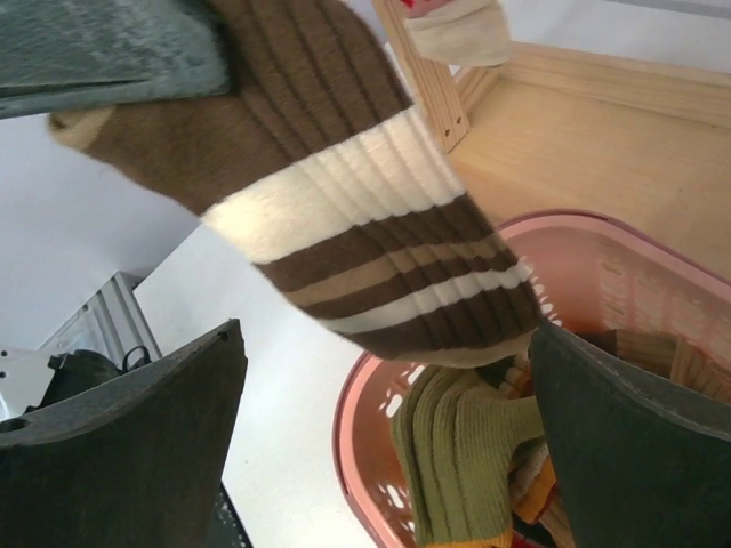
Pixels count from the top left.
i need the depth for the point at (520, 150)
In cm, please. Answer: Roughly 52.2 centimetres from the viewpoint.
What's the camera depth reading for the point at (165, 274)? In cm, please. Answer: About 73.1 centimetres from the camera.
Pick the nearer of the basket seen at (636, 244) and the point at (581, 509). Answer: Looks like the point at (581, 509).
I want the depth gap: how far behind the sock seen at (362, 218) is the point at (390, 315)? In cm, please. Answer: The point at (390, 315) is 2.5 centimetres farther back.
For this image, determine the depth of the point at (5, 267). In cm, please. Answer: 70.6 centimetres from the camera.
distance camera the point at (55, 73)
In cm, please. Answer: The depth is 9.9 centimetres.
